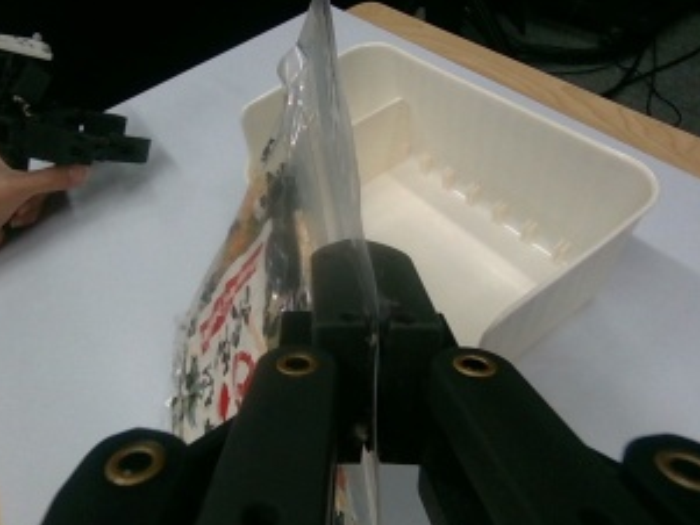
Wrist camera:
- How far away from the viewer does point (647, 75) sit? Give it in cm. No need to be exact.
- approximately 146 cm
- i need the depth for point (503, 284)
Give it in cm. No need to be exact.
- approximately 34 cm
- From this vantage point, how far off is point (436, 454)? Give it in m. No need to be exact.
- approximately 0.08 m
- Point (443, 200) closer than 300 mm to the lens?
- nope
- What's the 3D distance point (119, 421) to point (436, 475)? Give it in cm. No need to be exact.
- approximately 29 cm
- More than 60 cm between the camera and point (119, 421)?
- nope
